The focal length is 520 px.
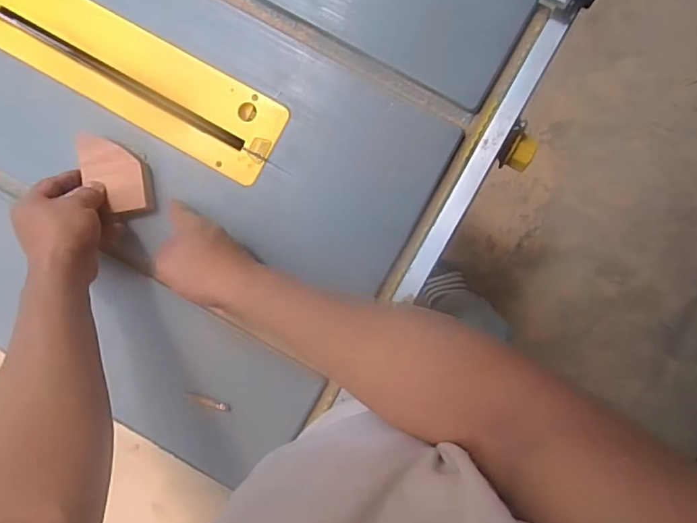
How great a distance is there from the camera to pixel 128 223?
56.7 cm

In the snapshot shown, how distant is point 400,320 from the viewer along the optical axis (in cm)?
37.3

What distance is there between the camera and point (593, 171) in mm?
1298

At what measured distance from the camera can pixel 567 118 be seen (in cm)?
132.4

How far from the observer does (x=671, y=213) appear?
3.991 ft

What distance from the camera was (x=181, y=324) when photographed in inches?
22.59

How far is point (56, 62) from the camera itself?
590 mm

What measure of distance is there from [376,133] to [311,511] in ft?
1.230

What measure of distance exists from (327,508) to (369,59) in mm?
445

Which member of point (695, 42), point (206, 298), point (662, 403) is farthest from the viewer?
point (695, 42)

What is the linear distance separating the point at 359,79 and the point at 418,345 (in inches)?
12.55

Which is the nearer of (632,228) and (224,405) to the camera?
(224,405)

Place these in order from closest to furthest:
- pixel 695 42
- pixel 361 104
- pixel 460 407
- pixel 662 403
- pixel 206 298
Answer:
pixel 460 407 < pixel 206 298 < pixel 361 104 < pixel 662 403 < pixel 695 42

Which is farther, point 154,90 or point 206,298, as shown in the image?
point 154,90

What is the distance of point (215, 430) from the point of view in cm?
56.4

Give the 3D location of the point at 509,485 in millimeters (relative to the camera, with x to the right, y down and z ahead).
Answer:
(95, 132, 306)

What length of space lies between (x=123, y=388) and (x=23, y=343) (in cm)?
19.1

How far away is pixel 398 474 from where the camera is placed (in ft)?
1.064

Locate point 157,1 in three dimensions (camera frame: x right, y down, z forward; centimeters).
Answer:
(-21.1, -28.8, 57.7)

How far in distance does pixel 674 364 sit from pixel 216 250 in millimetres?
1158

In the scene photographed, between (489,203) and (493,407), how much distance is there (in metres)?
1.111

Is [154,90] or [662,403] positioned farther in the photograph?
[662,403]

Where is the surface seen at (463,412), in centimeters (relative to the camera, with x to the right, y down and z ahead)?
(7.5, 9.8, 33.8)
